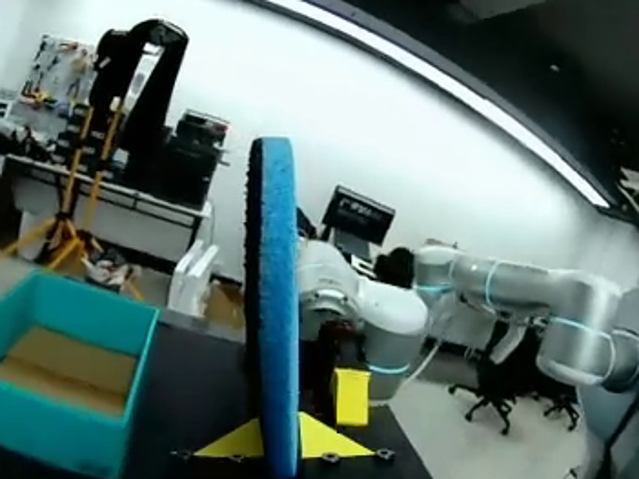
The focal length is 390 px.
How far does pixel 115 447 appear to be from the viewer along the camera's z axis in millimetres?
409

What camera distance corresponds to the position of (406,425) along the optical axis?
233.4 centimetres

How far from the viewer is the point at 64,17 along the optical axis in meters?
2.395

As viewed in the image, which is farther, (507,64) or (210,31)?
(507,64)

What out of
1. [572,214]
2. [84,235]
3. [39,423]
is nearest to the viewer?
[39,423]

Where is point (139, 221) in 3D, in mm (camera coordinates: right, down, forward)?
(-1520, -173, 3011)

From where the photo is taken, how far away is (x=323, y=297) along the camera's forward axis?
1.377 ft

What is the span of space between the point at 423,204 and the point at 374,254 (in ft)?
2.212

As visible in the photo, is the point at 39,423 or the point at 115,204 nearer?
the point at 39,423

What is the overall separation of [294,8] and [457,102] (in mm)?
1792

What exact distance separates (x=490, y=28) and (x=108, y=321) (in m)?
3.597

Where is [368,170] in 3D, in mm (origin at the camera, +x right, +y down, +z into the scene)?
(441, -618, 3385)

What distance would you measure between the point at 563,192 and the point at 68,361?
4.927 metres

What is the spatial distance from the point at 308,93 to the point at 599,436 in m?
3.095

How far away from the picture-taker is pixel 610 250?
4319 mm

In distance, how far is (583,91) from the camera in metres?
3.117

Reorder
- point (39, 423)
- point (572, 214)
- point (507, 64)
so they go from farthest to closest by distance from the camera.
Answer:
point (572, 214), point (507, 64), point (39, 423)

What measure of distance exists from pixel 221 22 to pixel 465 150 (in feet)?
8.335

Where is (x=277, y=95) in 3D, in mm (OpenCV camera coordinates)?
(-333, -1207, 3051)

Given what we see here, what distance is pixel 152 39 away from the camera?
1.895 meters

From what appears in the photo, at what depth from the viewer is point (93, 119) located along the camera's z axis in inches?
88.37

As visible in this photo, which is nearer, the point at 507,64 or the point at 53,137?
the point at 53,137

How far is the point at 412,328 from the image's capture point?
0.488 m
